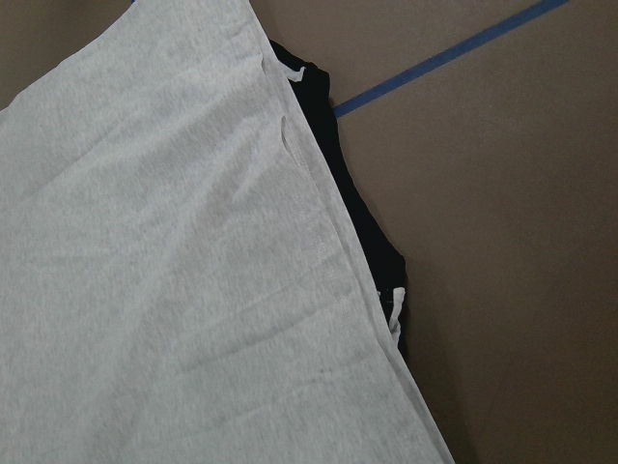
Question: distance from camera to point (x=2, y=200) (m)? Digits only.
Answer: 0.453

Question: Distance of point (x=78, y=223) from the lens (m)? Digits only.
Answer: 0.405

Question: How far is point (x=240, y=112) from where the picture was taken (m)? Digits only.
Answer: 0.373

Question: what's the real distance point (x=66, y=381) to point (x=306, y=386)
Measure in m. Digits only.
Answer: 0.204

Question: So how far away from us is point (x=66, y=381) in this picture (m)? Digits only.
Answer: 0.355

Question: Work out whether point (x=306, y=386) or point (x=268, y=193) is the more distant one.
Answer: point (x=268, y=193)

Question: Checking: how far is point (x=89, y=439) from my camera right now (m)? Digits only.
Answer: 0.330

